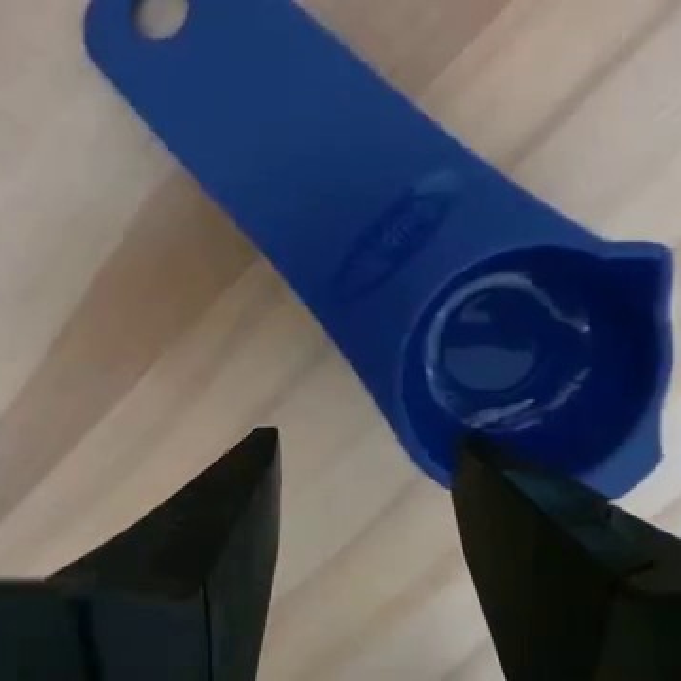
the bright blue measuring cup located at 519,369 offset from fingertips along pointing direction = 0.01 m
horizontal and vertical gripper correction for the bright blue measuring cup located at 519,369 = right: 0.03 m, up: 0.01 m
